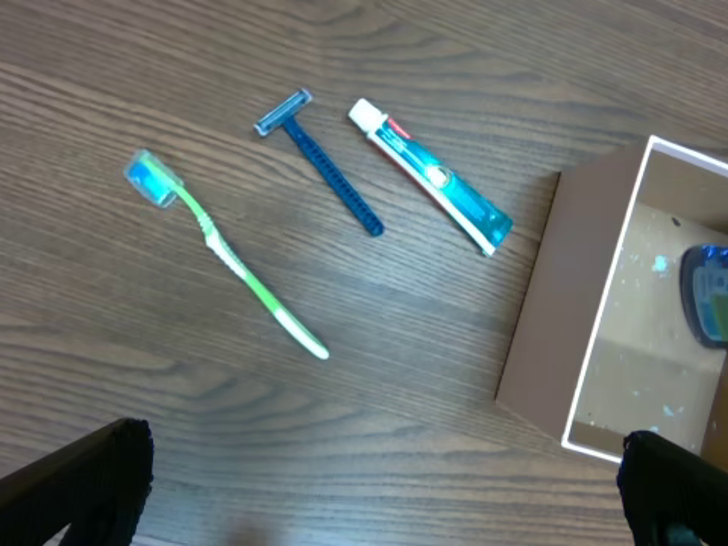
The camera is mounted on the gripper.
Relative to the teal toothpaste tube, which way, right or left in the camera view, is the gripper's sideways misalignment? left
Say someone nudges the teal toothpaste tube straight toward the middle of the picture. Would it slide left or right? left
